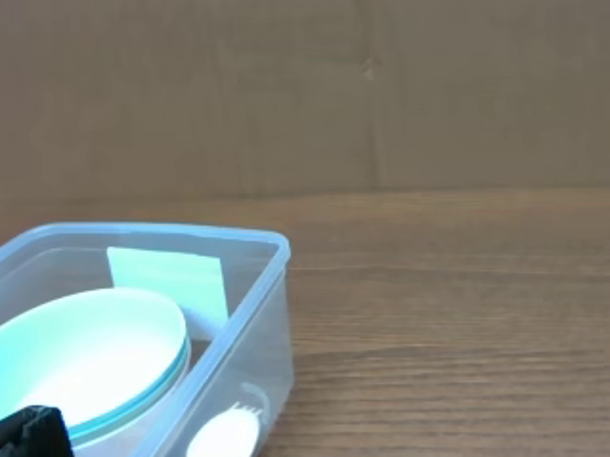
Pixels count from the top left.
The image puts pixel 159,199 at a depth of 70 centimeters.
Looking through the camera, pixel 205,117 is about 64 centimeters away.
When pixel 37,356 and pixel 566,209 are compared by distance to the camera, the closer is pixel 37,356.
